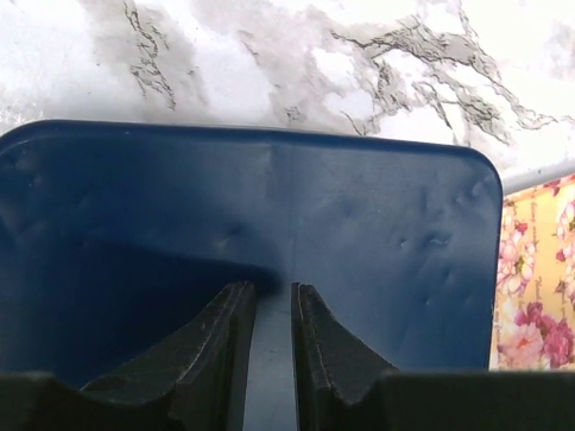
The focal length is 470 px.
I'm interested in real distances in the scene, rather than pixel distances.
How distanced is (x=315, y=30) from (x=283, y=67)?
0.078 feet

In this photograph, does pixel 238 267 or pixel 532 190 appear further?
pixel 532 190

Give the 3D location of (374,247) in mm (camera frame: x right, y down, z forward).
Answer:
(32, 12, 171)

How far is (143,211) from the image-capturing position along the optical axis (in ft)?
0.46

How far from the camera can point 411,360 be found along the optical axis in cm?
18.2

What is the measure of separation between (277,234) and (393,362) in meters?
0.07

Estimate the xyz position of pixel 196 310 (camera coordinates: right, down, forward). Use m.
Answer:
(-0.029, 0.031, 0.149)

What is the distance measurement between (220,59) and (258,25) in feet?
0.08

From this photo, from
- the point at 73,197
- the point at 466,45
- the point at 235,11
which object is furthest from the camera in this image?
the point at 466,45

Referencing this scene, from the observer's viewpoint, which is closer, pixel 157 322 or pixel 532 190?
pixel 157 322

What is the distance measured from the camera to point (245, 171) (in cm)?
14.8

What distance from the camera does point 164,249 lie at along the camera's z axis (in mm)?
142

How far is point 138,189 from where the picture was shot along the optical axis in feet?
0.45

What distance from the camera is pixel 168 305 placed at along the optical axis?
0.14 metres

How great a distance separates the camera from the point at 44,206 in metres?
0.13

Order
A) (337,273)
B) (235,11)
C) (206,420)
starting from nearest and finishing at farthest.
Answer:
(206,420), (337,273), (235,11)

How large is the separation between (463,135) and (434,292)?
0.375ft

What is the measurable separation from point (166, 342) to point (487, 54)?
241 millimetres

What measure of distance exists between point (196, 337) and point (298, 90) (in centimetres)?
14.9

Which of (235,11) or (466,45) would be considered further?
(466,45)

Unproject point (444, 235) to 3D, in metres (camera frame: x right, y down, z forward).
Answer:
(0.061, 0.008, 0.180)

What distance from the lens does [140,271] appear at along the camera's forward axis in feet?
0.46

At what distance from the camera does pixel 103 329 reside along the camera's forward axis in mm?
139
